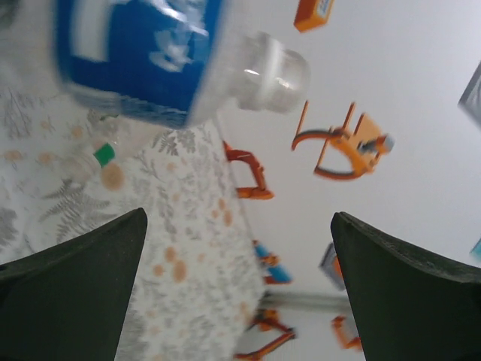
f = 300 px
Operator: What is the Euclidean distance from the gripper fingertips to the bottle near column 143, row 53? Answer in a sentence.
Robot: The Euclidean distance from the gripper fingertips to the bottle near column 143, row 53 is 0.088 m.
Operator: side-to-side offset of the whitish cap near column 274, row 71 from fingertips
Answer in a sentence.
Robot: Lining my fingers up with the whitish cap near column 274, row 71 takes a sideways move of 0.014 m to the right.
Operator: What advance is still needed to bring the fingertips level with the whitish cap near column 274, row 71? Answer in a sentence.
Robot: The forward offset of the whitish cap near column 274, row 71 from the gripper's fingertips along the gripper's axis is 0.025 m.
